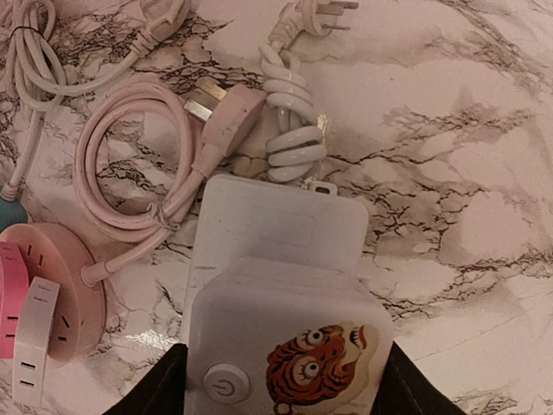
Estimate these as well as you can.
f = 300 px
[request] Looking from the white power strip at pixel <276, 225> in the image, is the white plug at pixel <35, 333> up or down?
A. up B. down
[reply] B
[request] Is the white plug at pixel <35, 333> over to the right of my hand?
A. No B. Yes
[reply] A
[request] The white plug at pixel <35, 333> is where the white power strip at pixel <276, 225> has to end up. Which way does it move, left or right?
A. right B. left
[reply] B
